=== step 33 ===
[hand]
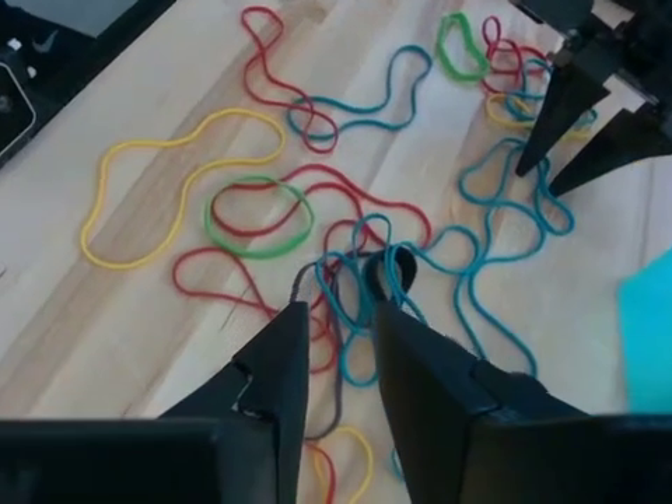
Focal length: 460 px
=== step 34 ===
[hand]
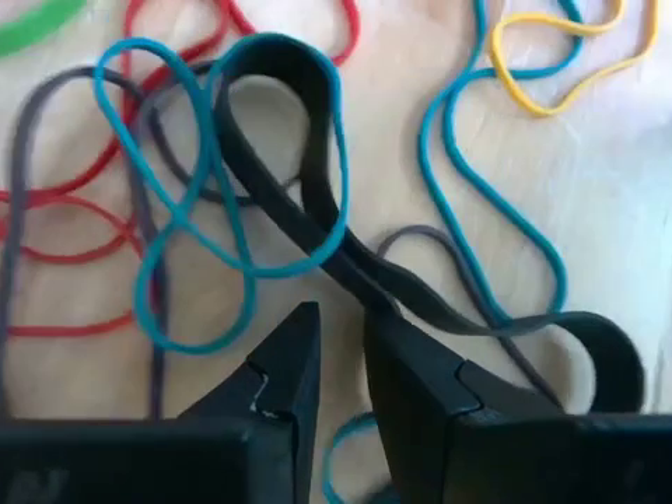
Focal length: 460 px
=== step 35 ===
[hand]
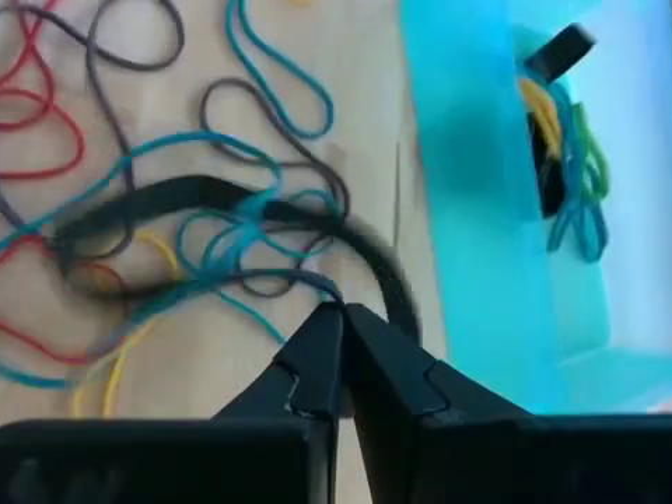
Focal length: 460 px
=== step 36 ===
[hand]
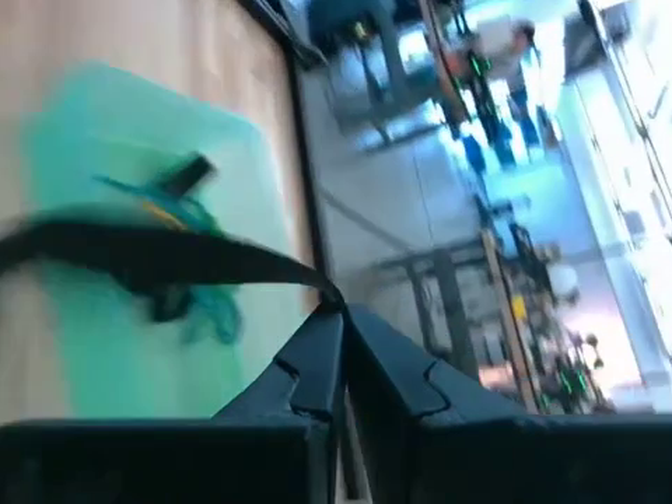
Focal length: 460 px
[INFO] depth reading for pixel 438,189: 154.0 inches
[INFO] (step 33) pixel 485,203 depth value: 12.1 inches
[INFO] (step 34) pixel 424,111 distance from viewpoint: 5.4 inches
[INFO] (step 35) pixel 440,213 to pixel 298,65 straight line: 4.2 inches
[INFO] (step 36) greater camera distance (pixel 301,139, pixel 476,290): pixel 476,290
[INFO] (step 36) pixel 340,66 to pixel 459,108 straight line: 45.9 inches
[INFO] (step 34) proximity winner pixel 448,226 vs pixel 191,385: pixel 191,385
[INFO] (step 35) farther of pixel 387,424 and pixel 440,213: pixel 440,213
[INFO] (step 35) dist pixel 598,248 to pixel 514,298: 6.6 inches
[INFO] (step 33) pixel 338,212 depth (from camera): 10.9 inches
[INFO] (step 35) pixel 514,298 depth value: 8.3 inches
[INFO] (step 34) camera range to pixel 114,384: 3.8 inches
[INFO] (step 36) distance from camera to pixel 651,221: 138.9 inches
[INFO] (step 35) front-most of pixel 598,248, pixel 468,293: pixel 468,293
